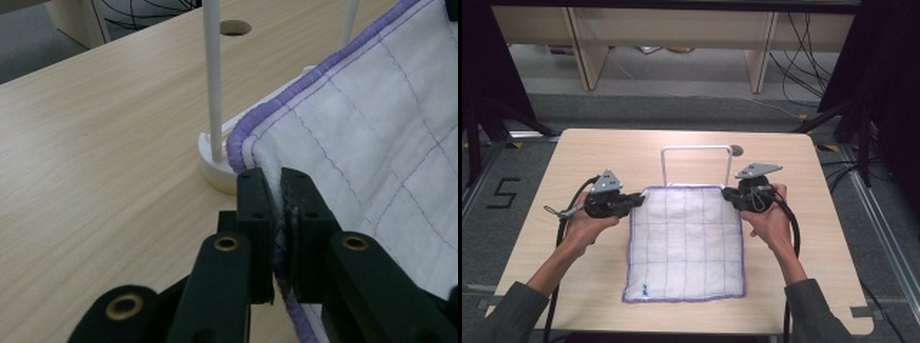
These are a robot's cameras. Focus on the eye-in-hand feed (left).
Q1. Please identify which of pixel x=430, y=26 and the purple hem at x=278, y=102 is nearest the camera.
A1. purple hem at x=278, y=102

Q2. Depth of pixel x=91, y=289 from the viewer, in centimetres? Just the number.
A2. 18.7

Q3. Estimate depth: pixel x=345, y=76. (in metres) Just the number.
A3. 0.170

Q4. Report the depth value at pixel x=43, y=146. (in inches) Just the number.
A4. 10.6

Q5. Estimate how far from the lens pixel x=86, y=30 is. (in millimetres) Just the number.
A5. 1567

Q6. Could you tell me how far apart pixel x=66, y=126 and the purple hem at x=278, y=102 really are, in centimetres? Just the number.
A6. 22.0

